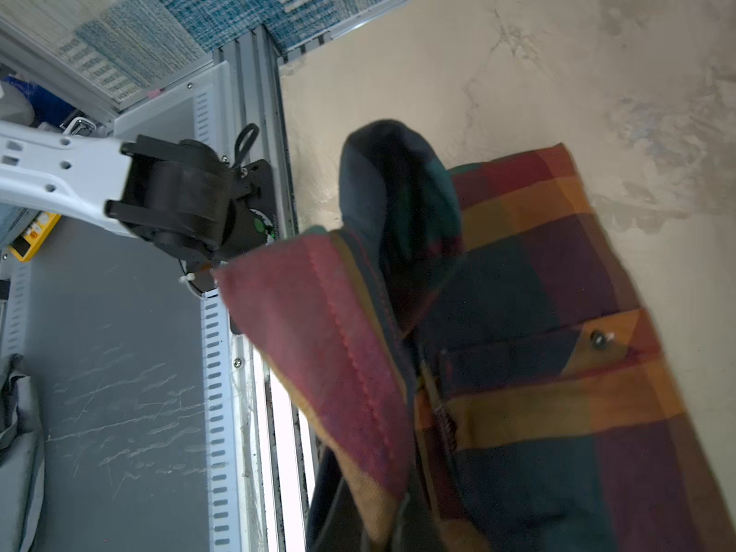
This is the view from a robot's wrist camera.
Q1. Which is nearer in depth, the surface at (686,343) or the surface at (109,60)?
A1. The surface at (686,343).

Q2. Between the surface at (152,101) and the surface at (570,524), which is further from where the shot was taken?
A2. The surface at (152,101).

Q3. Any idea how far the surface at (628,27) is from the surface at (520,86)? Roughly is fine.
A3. 108 mm.

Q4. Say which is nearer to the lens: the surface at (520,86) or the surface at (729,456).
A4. The surface at (729,456).

